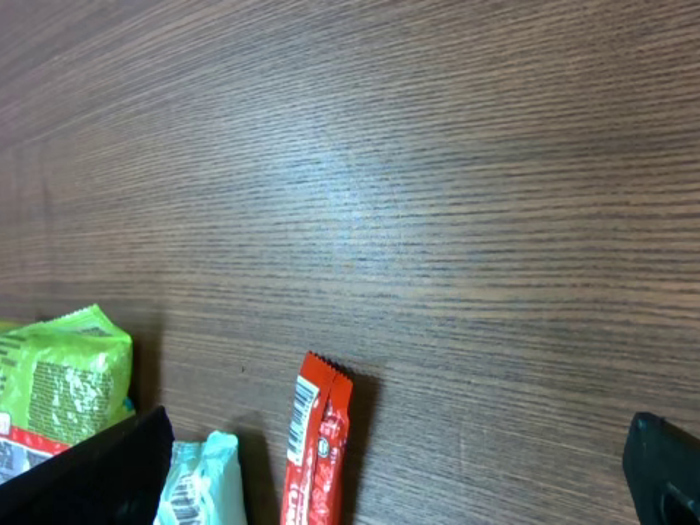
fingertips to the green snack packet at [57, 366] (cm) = 24
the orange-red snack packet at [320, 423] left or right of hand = left
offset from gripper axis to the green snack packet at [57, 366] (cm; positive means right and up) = (-18, -8)
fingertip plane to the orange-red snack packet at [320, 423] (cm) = 7
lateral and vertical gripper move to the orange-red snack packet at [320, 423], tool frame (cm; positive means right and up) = (-3, -6)
